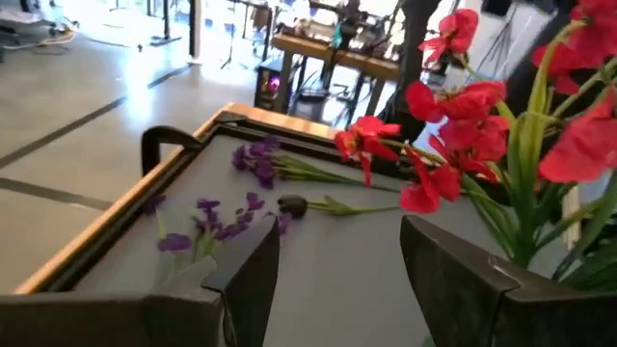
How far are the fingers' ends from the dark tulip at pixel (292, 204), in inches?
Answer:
I'd put it at 14.6in.
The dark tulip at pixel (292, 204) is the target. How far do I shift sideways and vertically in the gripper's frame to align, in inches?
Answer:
The gripper should go 1.6in to the left and 5.8in down.
